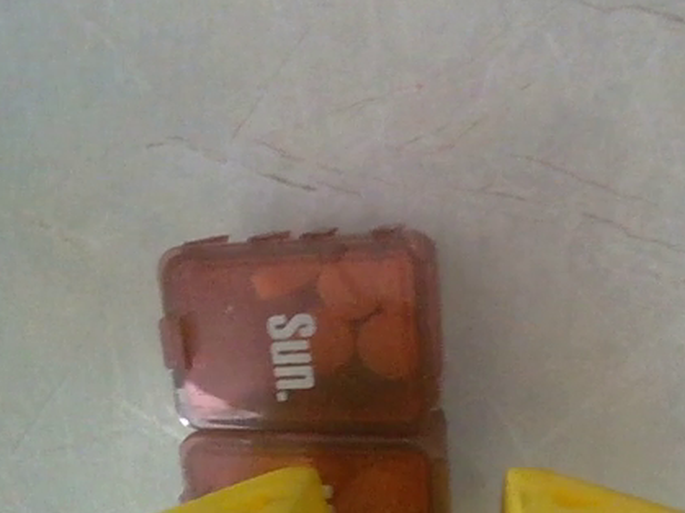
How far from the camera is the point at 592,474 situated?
0.10 metres

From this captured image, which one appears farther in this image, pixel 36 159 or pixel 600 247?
pixel 36 159

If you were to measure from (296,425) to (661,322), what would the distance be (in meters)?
0.06

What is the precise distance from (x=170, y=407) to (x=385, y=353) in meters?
0.06

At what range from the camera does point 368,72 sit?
106mm

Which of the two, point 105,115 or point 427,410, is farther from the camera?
point 105,115

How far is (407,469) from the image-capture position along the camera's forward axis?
0.292 feet

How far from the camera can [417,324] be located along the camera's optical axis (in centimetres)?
8.6

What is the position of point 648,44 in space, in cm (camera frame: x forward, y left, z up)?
(9.4, -4.7, 3.2)

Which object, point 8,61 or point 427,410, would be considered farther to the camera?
point 8,61

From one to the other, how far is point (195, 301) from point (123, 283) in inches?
1.40

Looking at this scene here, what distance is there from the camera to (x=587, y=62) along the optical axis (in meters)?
0.10

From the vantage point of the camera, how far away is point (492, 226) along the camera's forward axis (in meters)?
0.10

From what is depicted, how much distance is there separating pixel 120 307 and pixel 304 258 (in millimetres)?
52

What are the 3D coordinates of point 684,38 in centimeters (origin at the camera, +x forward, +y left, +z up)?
(9.2, -5.2, 3.3)

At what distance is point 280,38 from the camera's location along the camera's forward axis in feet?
0.36

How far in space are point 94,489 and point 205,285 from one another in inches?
2.56

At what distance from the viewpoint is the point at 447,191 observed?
0.10 metres

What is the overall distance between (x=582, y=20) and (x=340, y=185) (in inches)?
1.84

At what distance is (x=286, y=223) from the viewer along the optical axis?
0.373 ft

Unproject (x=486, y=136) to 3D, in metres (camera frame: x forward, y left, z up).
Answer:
(0.102, -0.023, 0.019)
